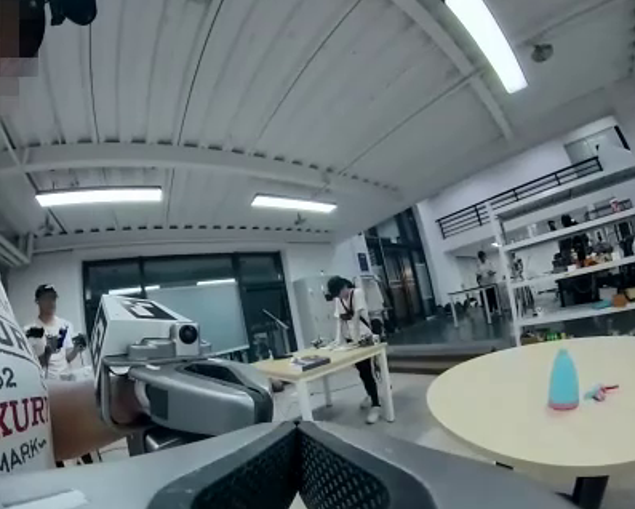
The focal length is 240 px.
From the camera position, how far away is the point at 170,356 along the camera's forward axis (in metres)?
0.166

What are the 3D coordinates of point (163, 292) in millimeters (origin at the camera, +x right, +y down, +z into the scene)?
(-2487, 537, 3458)

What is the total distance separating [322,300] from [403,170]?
2462mm

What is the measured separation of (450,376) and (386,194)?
3306 millimetres

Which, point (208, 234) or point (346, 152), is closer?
point (346, 152)

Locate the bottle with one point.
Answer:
(565,381)

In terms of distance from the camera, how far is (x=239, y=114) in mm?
1934

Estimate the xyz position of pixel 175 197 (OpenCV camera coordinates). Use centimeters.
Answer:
(-174.9, -76.5, 276.5)

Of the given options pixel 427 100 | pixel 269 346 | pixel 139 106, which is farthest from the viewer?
pixel 269 346

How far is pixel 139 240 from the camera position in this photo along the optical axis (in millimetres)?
3215

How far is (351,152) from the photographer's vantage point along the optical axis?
111.35 inches

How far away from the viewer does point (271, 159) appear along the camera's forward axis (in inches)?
103.30

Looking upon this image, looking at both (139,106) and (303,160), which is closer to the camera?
(139,106)

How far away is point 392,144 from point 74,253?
14.976ft

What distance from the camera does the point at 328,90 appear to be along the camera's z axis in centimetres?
192.5

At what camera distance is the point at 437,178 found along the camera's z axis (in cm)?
348.5

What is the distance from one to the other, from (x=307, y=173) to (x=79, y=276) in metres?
3.511

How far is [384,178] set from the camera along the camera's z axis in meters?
3.528
